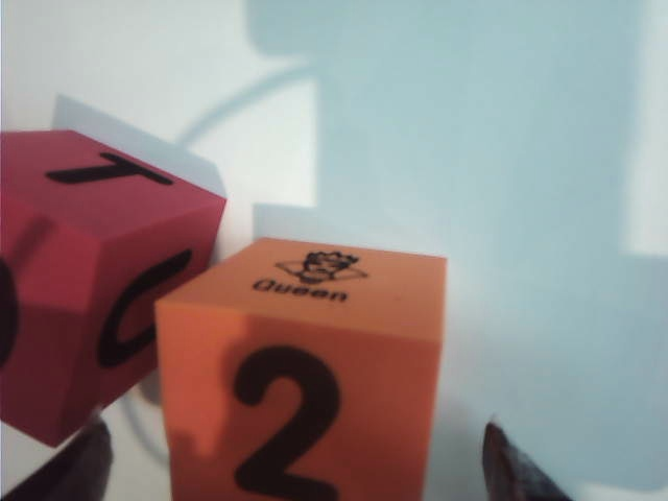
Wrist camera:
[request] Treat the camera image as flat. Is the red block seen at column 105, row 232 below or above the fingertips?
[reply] Above.
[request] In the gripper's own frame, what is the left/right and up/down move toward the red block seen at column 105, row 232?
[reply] 37 millimeters to the left; 36 millimeters up.
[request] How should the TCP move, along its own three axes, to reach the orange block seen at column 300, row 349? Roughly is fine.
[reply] 2 millimeters to the right; 23 millimeters up; 0 millimeters forward.
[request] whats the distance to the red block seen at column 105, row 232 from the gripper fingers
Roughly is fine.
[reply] 54 millimeters.
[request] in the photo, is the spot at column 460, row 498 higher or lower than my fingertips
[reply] Lower.
